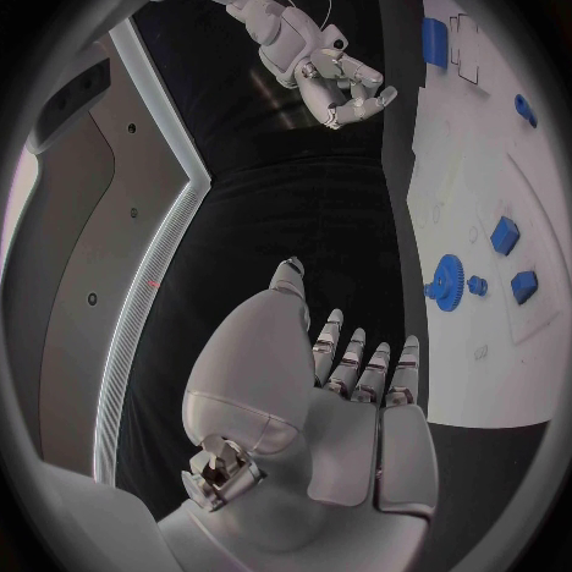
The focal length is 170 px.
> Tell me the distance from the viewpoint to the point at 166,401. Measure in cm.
78.9 centimetres
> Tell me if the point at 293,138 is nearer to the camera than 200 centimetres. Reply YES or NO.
YES
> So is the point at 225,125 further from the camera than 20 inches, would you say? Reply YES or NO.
YES
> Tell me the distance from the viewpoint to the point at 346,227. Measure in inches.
29.9 inches
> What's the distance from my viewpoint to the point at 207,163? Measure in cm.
143.1 centimetres
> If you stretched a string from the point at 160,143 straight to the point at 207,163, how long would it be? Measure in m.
0.523 metres
